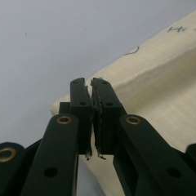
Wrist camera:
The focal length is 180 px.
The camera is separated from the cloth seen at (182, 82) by 16 centimeters.
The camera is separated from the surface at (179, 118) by 14 centimeters.
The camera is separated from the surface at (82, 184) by 12 centimeters.
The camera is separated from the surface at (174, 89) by 16 centimeters.
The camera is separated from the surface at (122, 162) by 8 centimeters.
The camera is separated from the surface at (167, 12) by 21 centimeters.
